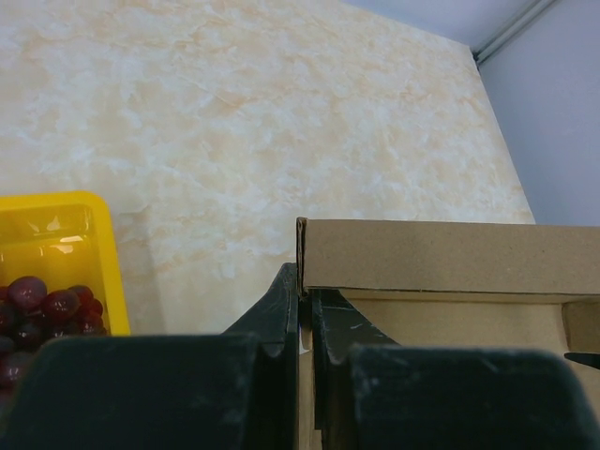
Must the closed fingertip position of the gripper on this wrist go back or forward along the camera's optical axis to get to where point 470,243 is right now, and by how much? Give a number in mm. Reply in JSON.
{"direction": "back", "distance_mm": 41}

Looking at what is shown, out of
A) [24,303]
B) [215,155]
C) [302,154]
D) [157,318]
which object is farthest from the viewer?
[302,154]

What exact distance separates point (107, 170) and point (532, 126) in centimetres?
74.8

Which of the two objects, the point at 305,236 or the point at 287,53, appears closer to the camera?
the point at 305,236

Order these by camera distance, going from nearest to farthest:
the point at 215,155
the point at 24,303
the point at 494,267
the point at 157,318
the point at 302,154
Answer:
1. the point at 494,267
2. the point at 24,303
3. the point at 157,318
4. the point at 215,155
5. the point at 302,154

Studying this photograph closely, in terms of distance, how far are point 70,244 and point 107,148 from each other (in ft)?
0.339

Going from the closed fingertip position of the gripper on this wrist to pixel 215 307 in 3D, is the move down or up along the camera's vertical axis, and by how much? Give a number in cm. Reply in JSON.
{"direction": "down", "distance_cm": 6.0}

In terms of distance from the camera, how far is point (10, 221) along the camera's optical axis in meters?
0.262

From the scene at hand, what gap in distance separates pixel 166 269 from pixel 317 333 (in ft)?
0.962

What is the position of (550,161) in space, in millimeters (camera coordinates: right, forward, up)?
(463, 683, 120)

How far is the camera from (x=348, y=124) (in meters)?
0.520

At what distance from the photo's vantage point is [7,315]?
0.215 m

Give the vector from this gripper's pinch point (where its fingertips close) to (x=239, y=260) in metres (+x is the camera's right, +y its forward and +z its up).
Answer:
(-0.068, 0.228, -0.016)

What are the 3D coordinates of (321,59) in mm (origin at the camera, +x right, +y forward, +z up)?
(24, 542, 247)

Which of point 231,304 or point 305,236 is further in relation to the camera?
point 231,304

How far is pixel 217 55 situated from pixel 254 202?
0.664 feet

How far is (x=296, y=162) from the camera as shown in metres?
0.455

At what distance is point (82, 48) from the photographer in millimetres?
382

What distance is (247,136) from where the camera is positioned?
1.429ft

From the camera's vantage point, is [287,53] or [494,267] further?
[287,53]

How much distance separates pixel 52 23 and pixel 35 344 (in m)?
0.335

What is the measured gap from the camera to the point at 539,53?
0.705 meters

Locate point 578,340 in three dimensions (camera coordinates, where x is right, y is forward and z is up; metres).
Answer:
(0.127, 0.168, -0.053)

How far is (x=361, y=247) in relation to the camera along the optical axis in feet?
0.356

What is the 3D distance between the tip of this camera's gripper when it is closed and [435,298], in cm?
6.8

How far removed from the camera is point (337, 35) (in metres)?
0.581

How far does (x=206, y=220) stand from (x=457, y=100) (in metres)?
0.536
